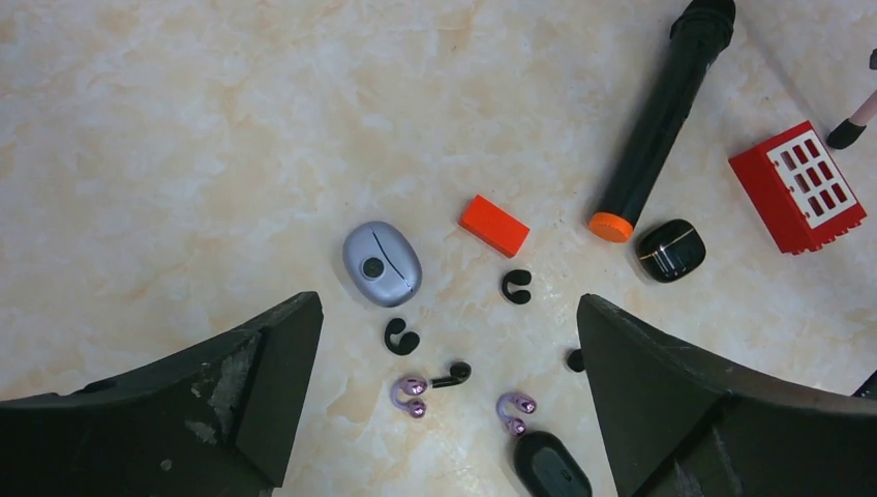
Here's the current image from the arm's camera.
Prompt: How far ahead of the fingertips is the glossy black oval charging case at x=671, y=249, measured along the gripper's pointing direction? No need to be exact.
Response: 15 cm.

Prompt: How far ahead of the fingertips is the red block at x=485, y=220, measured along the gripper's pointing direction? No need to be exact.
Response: 16 cm.

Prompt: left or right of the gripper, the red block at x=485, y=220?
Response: Right.

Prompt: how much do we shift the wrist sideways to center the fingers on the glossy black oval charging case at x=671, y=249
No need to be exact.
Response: Right: 18 cm.

